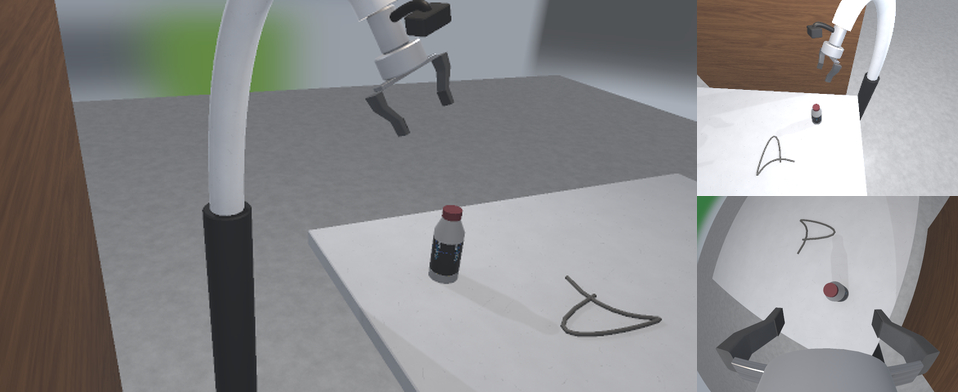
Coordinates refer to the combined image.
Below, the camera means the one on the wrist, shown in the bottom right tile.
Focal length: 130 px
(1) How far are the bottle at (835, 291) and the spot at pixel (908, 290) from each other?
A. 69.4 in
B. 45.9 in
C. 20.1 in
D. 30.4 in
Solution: B.
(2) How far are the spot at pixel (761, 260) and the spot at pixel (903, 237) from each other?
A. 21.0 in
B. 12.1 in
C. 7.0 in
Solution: A.
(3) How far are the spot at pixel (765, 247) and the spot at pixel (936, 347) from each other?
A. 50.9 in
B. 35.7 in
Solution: B.
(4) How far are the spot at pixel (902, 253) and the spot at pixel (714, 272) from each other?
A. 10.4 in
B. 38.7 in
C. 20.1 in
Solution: B.
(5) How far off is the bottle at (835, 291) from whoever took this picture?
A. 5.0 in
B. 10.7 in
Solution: B.
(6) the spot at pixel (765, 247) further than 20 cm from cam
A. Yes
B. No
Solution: A.
